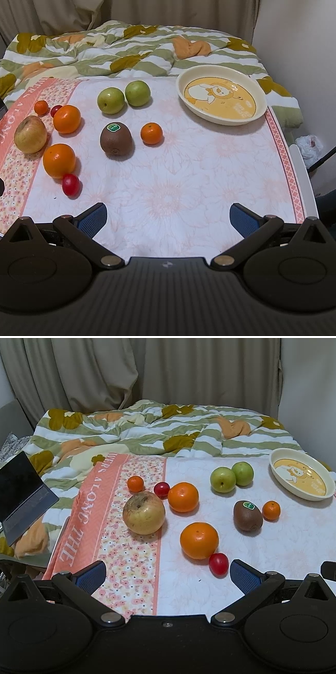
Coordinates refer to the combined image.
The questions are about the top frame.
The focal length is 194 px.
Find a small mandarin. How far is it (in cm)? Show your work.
Position in the image: (151, 133)
Edges: (149, 123), (153, 145)
Size in pixels = sqrt((153 - 149)^2 + (145 - 123)^2) = 22 px
Actual size: about 3.8 cm
Depth = focal length * actual size / size in pixels = 194 * 3.8 / 22 = 33.5 cm
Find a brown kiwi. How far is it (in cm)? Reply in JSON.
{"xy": [115, 138], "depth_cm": 29.3}
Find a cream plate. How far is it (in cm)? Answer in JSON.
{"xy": [221, 95], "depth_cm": 41.0}
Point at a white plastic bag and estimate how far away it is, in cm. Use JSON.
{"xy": [310, 147], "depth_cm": 67.1}
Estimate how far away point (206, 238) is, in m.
0.25
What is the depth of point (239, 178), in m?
0.30
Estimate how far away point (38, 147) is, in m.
0.31
